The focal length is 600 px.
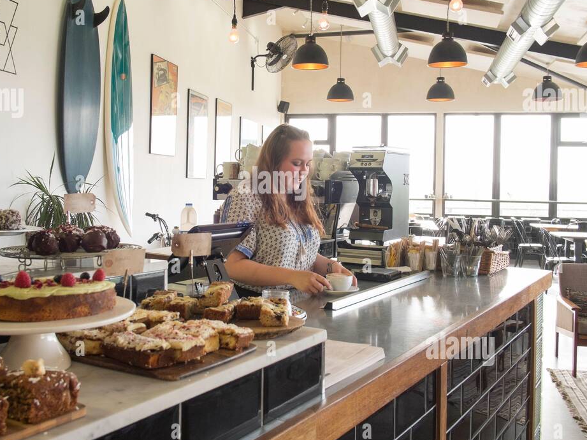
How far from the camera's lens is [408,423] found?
1.78 m

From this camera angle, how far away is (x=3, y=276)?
5.93 ft

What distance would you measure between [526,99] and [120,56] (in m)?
9.10

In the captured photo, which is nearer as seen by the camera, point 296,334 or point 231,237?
point 296,334

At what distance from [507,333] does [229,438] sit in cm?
229

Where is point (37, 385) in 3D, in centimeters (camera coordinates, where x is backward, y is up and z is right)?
(-82, -23, -35)

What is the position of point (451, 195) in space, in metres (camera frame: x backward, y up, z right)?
(-12.69, 0.51, 3.30)

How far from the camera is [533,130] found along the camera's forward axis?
12.4 m

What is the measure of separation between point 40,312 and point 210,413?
371 mm

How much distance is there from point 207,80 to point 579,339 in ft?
18.4

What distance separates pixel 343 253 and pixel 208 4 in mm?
5680

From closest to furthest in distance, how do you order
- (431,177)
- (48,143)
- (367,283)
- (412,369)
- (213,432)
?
(213,432) → (412,369) → (367,283) → (48,143) → (431,177)

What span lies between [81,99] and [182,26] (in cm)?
271

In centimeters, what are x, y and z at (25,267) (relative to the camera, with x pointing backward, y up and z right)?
(-216, -17, -97)

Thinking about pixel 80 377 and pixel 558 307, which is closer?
pixel 80 377

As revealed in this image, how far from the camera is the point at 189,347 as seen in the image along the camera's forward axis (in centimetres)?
109

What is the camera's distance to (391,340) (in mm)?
1897

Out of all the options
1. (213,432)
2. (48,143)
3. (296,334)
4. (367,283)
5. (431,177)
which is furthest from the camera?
(431,177)

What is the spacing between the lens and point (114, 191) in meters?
5.73

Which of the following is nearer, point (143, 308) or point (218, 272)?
point (143, 308)

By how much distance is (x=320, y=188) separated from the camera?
12.9 feet

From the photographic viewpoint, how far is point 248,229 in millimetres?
2577

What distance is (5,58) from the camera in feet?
13.8
